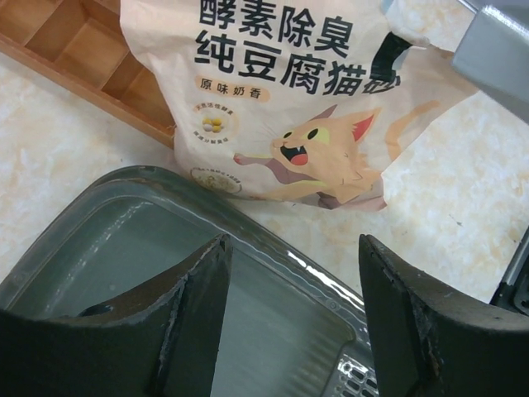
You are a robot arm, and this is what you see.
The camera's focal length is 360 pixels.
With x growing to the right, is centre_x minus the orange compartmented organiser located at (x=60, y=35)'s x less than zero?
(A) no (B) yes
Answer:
(A) no
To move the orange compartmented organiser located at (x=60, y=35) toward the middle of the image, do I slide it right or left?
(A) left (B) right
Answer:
(B) right
